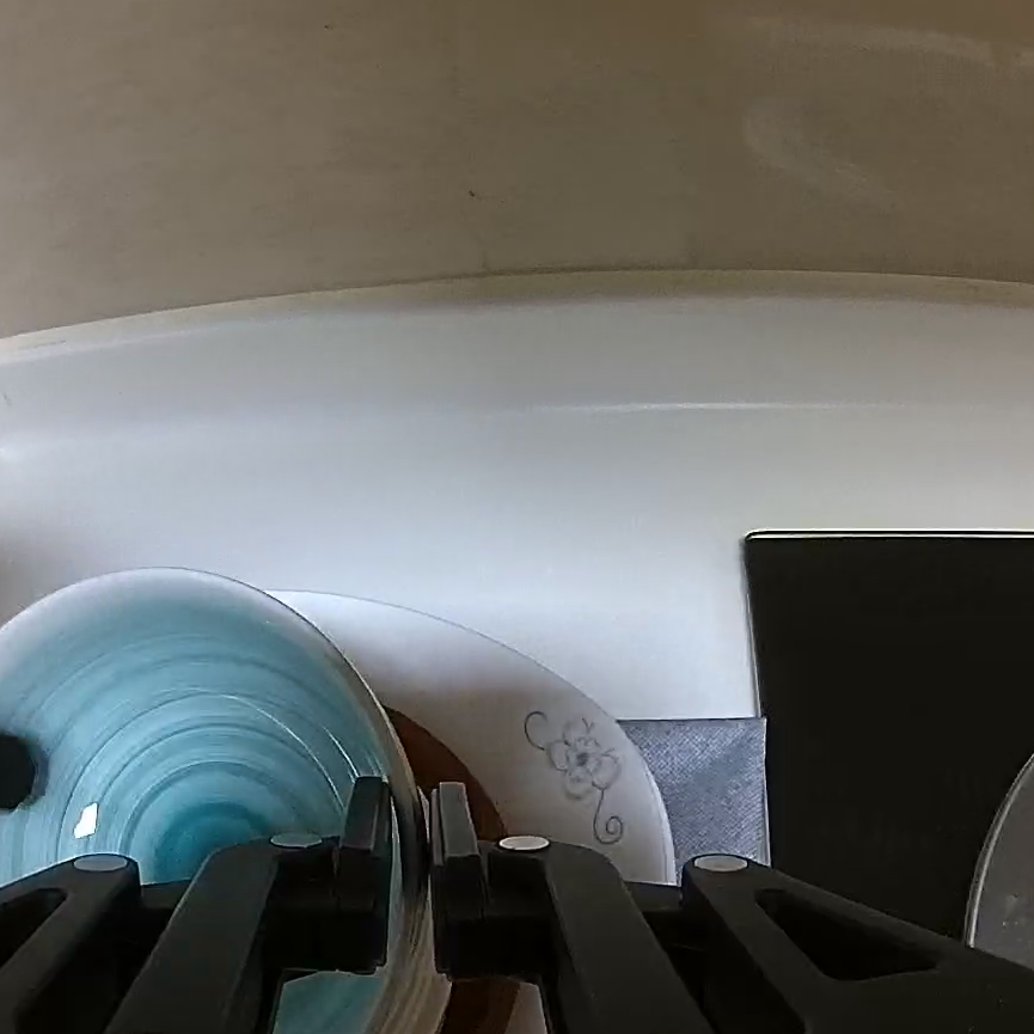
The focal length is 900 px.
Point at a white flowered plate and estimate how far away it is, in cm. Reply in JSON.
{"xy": [574, 760], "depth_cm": 22.8}
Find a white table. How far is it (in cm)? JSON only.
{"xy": [420, 459], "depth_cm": 35.9}
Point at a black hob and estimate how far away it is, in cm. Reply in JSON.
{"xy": [956, 653], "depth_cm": 25.3}
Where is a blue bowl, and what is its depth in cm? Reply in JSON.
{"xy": [170, 747], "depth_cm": 17.4}
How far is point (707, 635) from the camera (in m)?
0.285
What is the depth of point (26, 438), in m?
0.415
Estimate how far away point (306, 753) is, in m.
0.167
